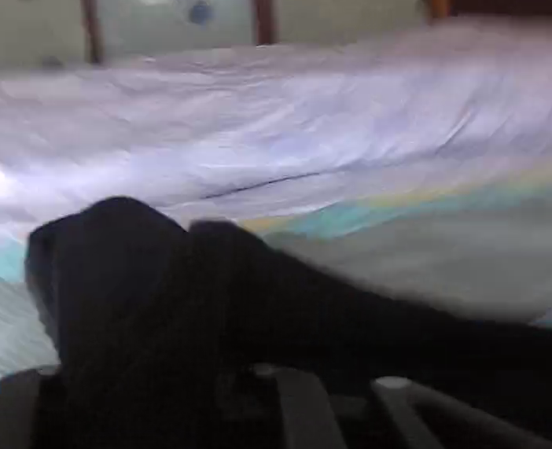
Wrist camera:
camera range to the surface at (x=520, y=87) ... 38.4 inches
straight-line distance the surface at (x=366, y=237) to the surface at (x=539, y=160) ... 15.5 inches
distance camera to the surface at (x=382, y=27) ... 81.0 inches
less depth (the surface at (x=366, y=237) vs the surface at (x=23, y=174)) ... the surface at (x=366, y=237)
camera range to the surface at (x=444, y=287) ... 20.4 inches
